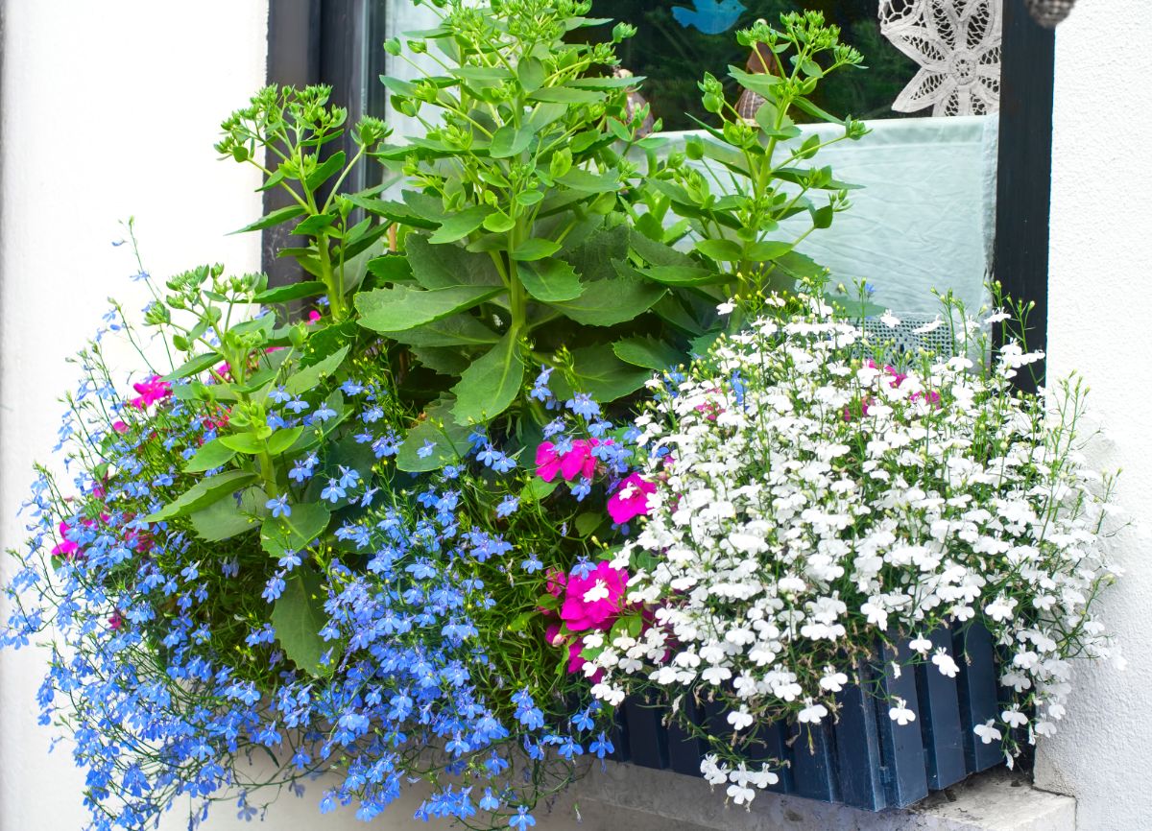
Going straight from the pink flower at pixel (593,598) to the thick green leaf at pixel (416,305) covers 21.4 cm.
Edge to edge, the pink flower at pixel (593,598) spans 4.1 cm.
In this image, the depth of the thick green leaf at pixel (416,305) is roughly 97.0 cm.
